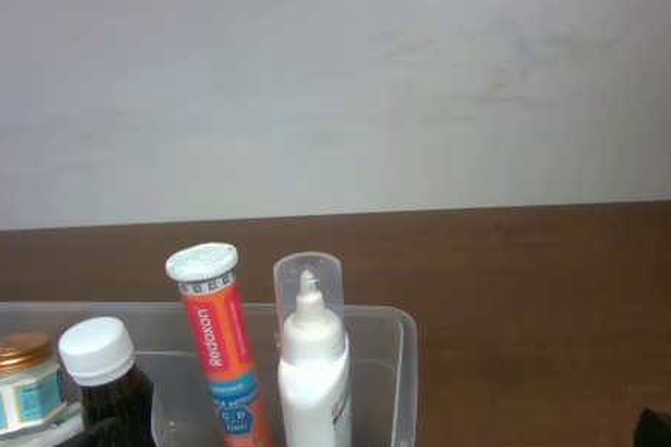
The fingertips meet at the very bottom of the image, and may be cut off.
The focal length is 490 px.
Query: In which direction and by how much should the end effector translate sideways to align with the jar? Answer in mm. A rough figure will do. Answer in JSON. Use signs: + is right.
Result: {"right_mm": -192}
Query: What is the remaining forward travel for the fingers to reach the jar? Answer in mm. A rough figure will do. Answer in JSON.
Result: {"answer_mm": 144}
